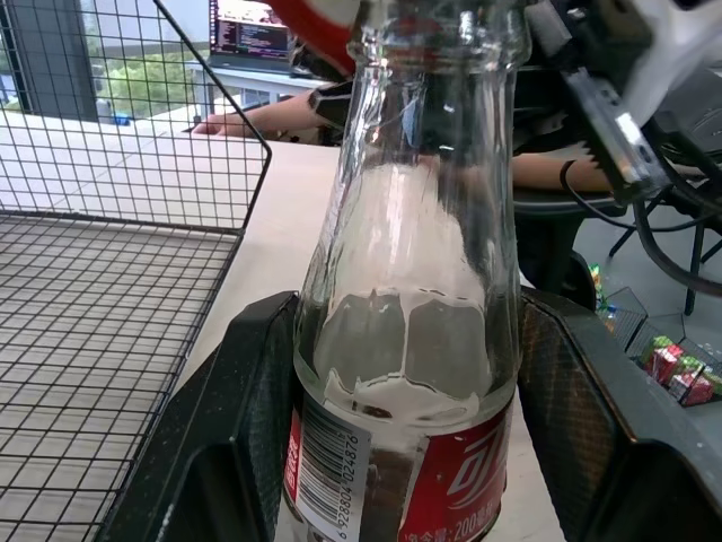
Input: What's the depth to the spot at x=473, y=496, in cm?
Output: 7.9 cm
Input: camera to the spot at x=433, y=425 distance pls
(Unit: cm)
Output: 7.3 cm
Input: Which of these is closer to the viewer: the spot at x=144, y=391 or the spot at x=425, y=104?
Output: the spot at x=425, y=104
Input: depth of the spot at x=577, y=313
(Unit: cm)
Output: 7.7 cm
